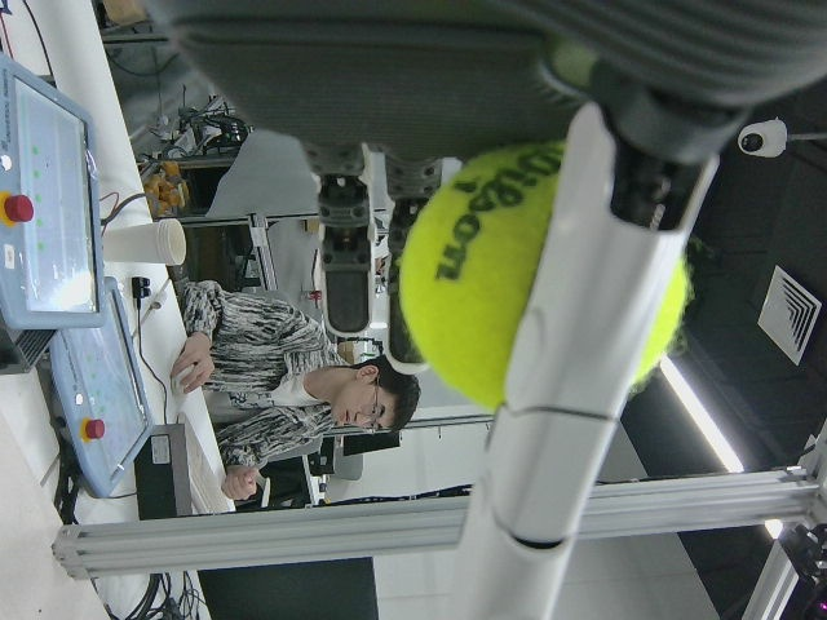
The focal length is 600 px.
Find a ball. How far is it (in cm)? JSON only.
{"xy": [474, 244], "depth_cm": 10.7}
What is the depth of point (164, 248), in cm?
101.0
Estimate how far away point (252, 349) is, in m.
1.73
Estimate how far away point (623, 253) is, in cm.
8.5
